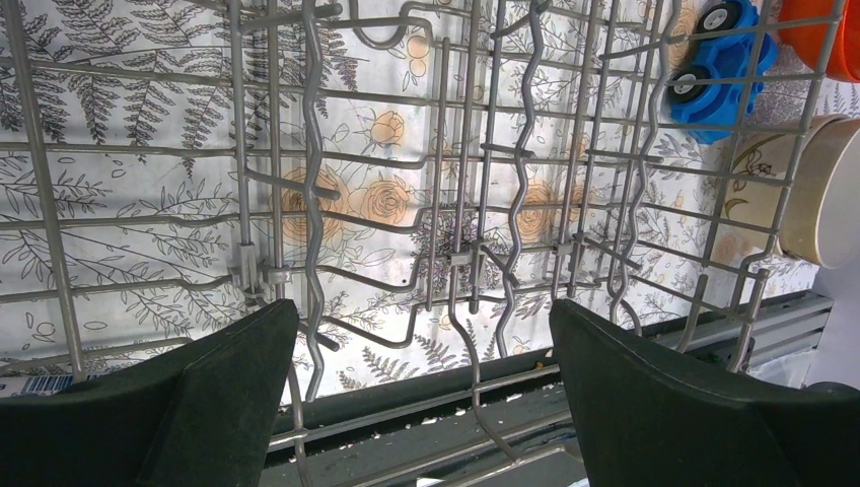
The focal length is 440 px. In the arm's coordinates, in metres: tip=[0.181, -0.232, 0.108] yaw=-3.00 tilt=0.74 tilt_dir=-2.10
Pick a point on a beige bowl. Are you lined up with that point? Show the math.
Beige bowl: pixel (819, 232)
Going straight down, the gripper lands at: (336, 233)
Offset right in the image ≈ 0.322 m
Offset up in the image ≈ -0.021 m
Image right, in the arm's axes = (cos(yaw), sin(yaw)) = (cos(-3.00), sin(-3.00)) = (-0.990, -0.141)
Image up, in the arm's axes = (-sin(yaw), cos(yaw)) = (0.141, -0.990)
Move = offset right * image right + offset up * image up = 0.322 * (-0.990, -0.141) + (-0.021) * (0.141, -0.990) = (-0.322, -0.025) m
Target = tip + move = (0.181, -0.232) + (-0.322, -0.025) = (-0.141, -0.257) m
Distance to move = sqrt((-0.322)^2 + (-0.025)^2) = 0.323 m
Lined up (within 0.02 m)? 0.323 >= 0.02, so no
